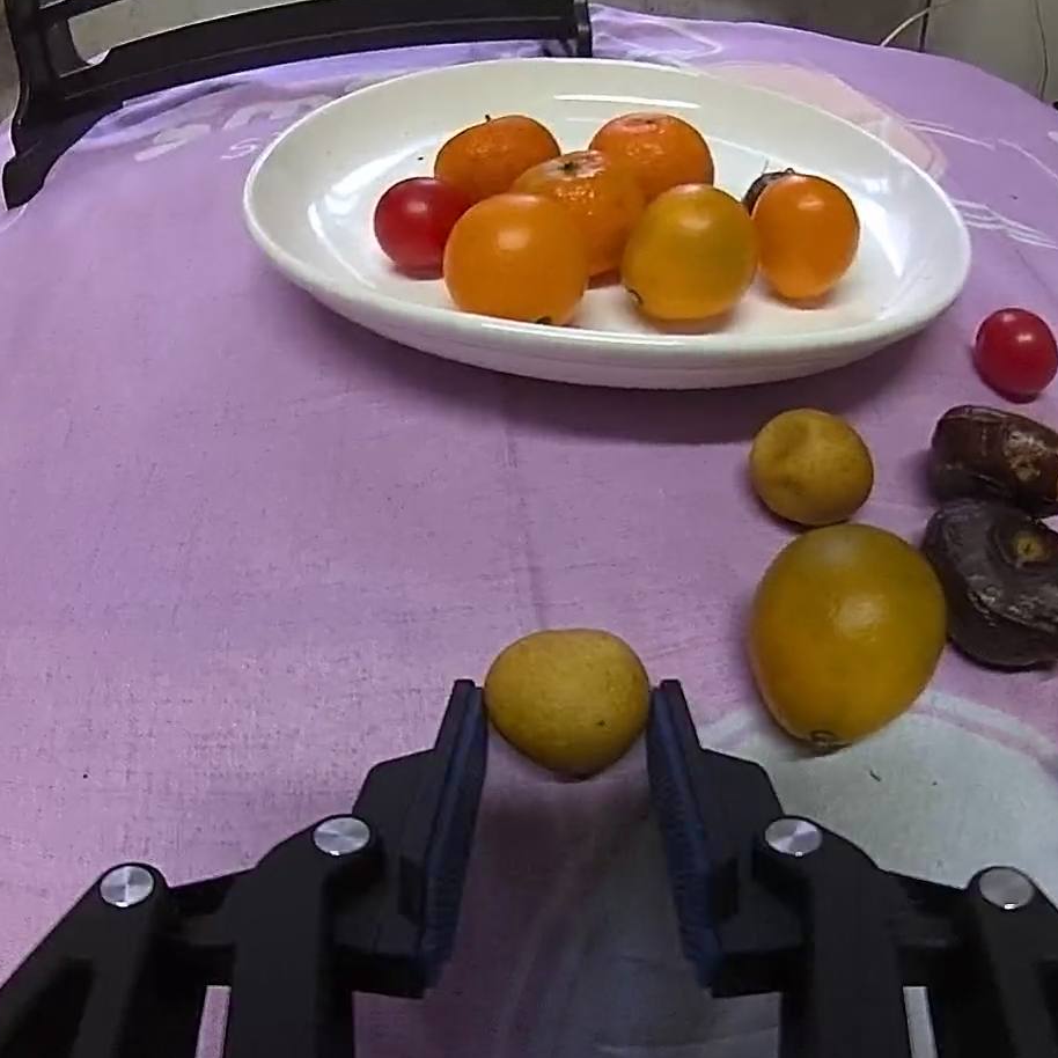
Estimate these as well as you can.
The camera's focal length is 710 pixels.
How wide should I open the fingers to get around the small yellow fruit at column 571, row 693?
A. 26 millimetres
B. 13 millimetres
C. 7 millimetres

A

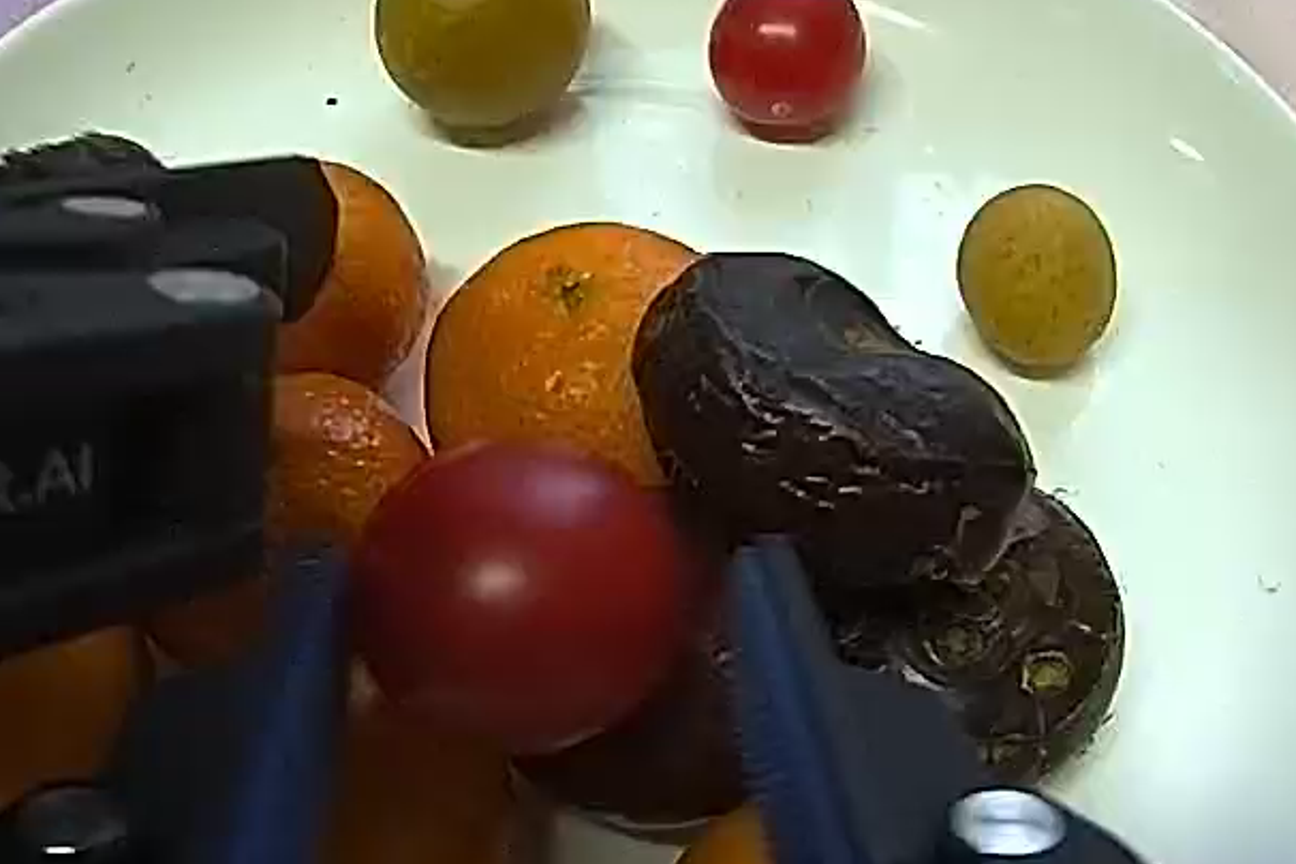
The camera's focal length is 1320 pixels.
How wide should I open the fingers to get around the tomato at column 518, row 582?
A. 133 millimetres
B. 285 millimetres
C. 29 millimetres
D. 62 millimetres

C

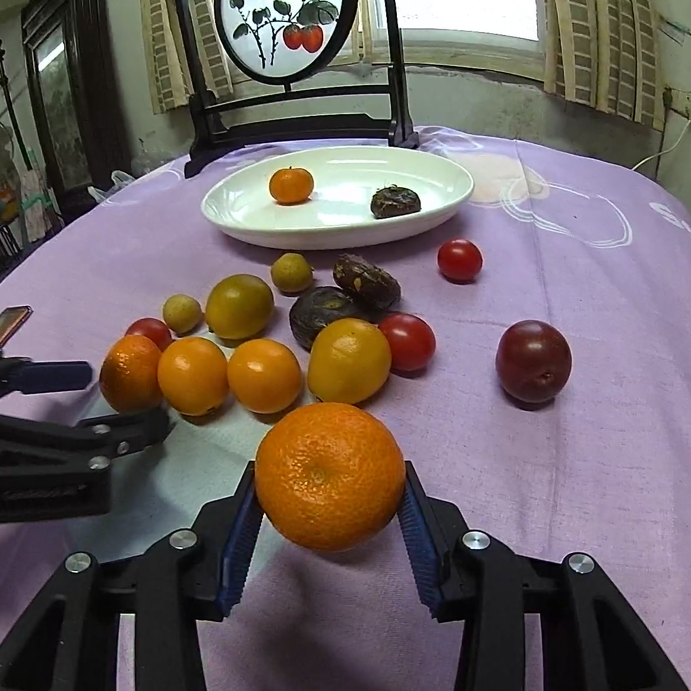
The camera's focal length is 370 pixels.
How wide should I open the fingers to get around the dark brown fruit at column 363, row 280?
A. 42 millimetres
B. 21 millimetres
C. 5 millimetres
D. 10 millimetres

B

